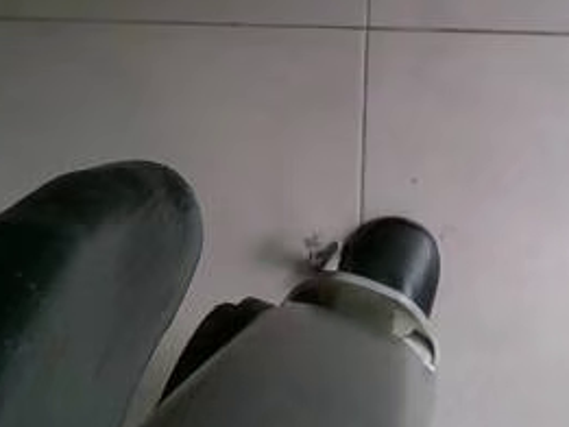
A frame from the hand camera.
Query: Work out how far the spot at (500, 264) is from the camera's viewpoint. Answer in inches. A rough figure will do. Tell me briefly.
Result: 25in or so.
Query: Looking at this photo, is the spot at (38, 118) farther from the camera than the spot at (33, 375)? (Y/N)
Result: Y.
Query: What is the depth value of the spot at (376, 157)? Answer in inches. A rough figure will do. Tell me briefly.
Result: Somewhere near 25in.
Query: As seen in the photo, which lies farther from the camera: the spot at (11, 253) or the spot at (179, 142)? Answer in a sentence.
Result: The spot at (179, 142) is more distant.
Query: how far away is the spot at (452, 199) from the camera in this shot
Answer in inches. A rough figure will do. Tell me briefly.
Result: Around 25in.
